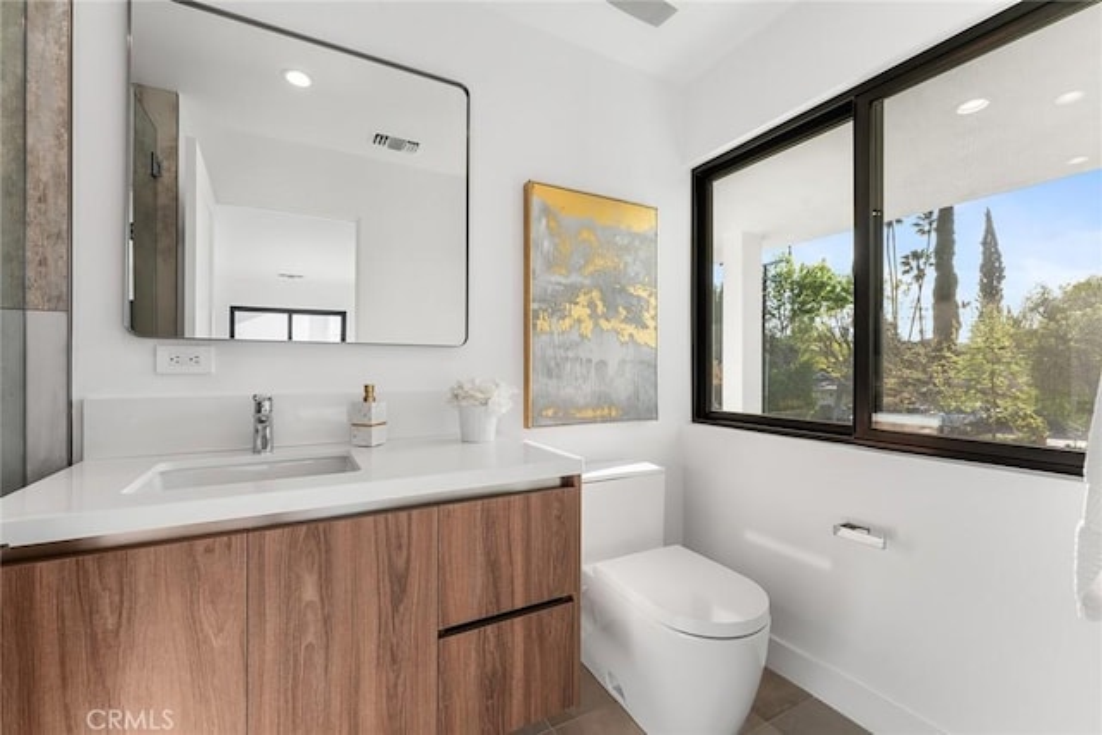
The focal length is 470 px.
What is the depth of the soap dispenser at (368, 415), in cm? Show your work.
Edges: (366, 383), (369, 447)
Actual span: about 19.1 cm
Apparent span = sqrt((369 - 366)^2 + (447 - 383)^2) = 64 px
Depth = focal length * actual span / apparent span = 470 * 19.1 / 64 = 140.3 cm
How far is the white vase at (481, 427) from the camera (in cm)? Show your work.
Edges: (458, 417), (499, 417)
Actual span: about 13.1 cm
Apparent span = 499 - 458 = 41 px
Depth = focal length * actual span / apparent span = 470 * 13.1 / 41 = 150.2 cm
